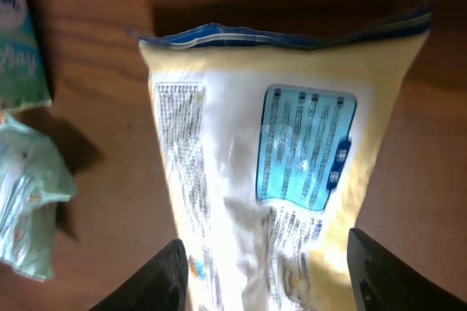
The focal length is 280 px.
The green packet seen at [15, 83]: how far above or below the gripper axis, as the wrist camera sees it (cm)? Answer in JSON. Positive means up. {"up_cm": 4.1}
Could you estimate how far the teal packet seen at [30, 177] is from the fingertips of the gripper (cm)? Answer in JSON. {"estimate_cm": 16.7}
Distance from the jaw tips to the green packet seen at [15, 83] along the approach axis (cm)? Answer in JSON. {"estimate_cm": 9.4}
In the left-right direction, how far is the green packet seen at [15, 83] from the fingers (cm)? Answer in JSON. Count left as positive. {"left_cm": 14.4}
